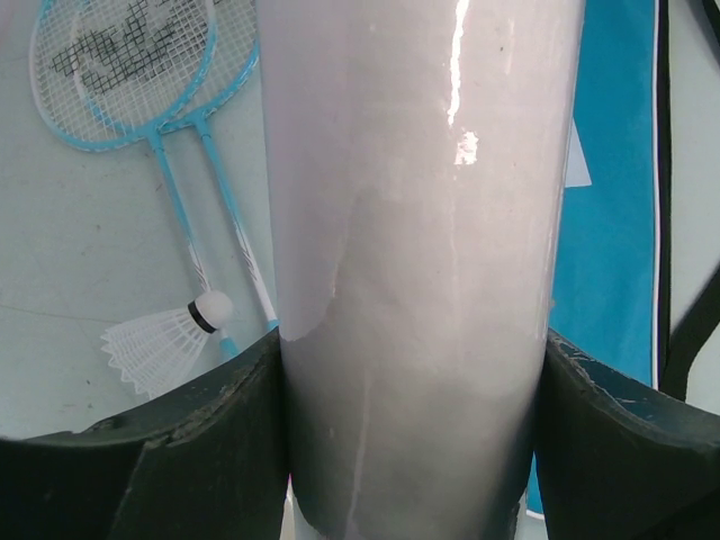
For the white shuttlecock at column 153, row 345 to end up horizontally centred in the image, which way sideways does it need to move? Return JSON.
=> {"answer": "right"}
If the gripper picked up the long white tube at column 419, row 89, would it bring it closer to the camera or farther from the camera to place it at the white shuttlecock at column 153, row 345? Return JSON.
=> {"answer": "farther"}
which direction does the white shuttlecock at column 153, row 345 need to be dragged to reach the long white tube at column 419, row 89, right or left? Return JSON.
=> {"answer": "right"}
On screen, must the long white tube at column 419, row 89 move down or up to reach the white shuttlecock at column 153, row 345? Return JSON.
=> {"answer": "down"}
